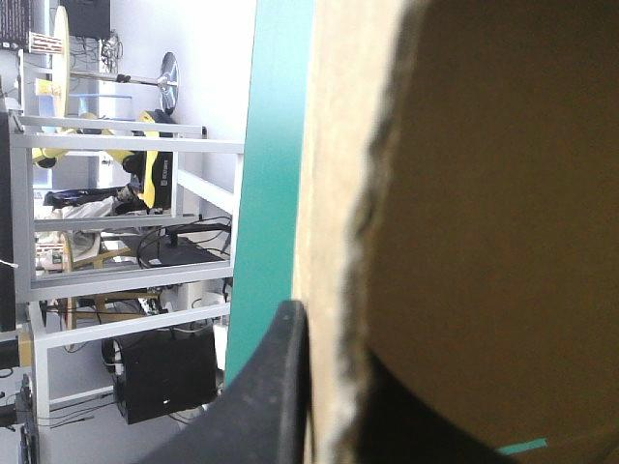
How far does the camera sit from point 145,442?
2.819 m

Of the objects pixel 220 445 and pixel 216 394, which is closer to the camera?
pixel 220 445

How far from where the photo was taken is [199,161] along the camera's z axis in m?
2.999

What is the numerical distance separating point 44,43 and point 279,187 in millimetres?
2930

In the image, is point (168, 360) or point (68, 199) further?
point (68, 199)

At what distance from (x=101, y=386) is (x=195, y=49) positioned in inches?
81.87

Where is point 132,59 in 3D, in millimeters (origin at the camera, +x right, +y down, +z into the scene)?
(-1485, -1285, 4149)

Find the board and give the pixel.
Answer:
(484, 241)

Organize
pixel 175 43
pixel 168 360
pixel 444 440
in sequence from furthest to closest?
pixel 175 43 → pixel 168 360 → pixel 444 440

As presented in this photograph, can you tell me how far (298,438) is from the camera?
67 millimetres

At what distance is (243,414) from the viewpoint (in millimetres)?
70

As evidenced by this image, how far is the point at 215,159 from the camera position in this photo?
9.106ft

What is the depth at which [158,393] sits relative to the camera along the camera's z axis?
2323 millimetres

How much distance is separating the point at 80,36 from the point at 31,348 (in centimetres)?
341.8

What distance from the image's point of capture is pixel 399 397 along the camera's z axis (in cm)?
7.4

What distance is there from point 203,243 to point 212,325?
51.7cm

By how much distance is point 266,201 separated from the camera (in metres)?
0.557

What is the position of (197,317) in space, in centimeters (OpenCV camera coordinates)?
(-50.5, 51.3, 224.8)
